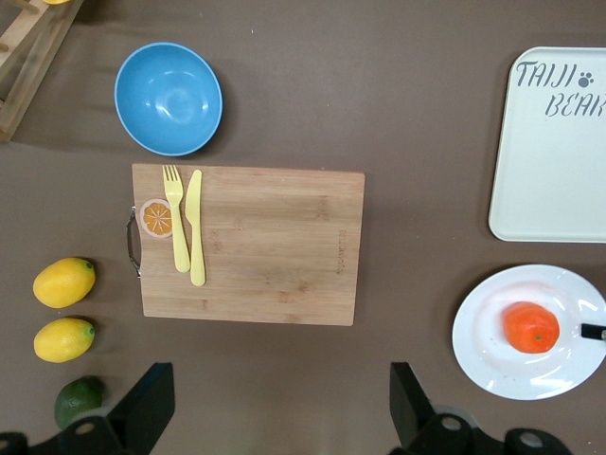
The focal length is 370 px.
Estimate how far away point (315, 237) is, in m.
0.537
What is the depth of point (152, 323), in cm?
58.5
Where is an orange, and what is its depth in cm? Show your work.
Position in the image: (531, 327)
Endpoints: (530, 302), (530, 353)
Span in pixels = 353 − 302 = 51 px
True span ≈ 7.4 cm
Depth = focal length × true span / span in pixels = 370 × 7.4 / 51 = 53.7 cm
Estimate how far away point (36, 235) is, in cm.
54.8
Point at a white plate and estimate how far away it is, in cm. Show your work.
Position in the image: (506, 372)
Endpoints: (453, 332), (579, 332)
Span in pixels = 579 − 453 = 126 px
True span ≈ 20.5 cm
Depth = focal length × true span / span in pixels = 370 × 20.5 / 126 = 60.2 cm
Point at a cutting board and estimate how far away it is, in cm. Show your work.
Position in the image: (280, 227)
Endpoints: (140, 239), (359, 249)
Span in pixels = √((359 − 140)² + (249 − 239)²) = 219 px
True span ≈ 32.2 cm
Depth = focal length × true span / span in pixels = 370 × 32.2 / 219 = 54.4 cm
